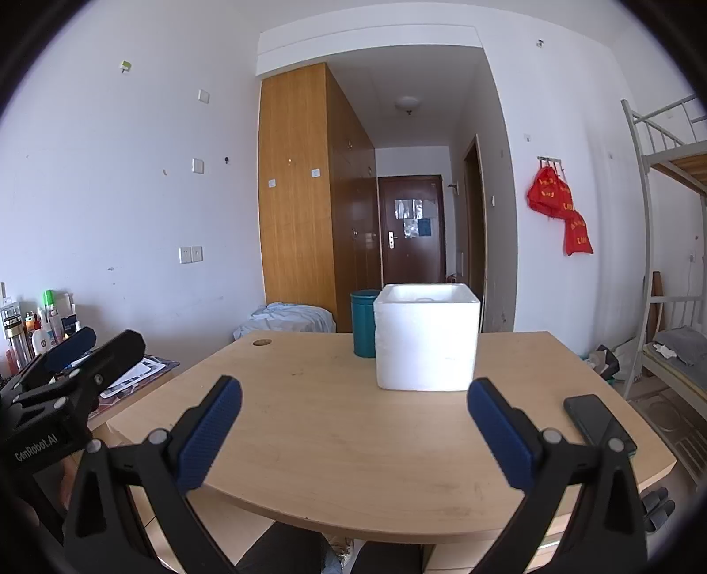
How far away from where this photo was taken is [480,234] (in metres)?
2.748

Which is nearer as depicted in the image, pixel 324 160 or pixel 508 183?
pixel 508 183

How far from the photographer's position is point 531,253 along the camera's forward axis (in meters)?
1.458

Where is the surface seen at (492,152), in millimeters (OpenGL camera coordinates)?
(1079, 1157, -1677)

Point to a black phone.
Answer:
(599, 424)

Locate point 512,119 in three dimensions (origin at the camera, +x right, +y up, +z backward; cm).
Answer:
(105.6, 120.5, -127.0)

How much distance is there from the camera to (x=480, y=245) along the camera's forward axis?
278.5 cm

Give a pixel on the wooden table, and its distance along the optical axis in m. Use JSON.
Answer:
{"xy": [354, 441], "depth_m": 0.331}

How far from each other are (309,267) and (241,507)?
1.767 m

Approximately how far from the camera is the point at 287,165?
177.9 cm

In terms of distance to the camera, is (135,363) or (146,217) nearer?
(135,363)

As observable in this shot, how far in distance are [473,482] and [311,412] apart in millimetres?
269

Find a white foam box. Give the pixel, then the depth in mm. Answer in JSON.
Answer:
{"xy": [427, 337], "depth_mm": 419}

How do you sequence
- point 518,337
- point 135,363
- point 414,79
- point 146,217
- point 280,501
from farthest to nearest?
point 414,79 → point 146,217 → point 518,337 → point 280,501 → point 135,363

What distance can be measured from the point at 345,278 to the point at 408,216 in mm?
2305

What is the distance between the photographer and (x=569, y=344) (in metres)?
1.506

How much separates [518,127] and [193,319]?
2330mm

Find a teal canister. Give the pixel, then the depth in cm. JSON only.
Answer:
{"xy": [363, 322], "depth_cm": 59.4}

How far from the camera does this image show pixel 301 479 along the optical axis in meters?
0.262

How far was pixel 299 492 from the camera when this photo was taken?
241 millimetres

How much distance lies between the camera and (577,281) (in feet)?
4.596
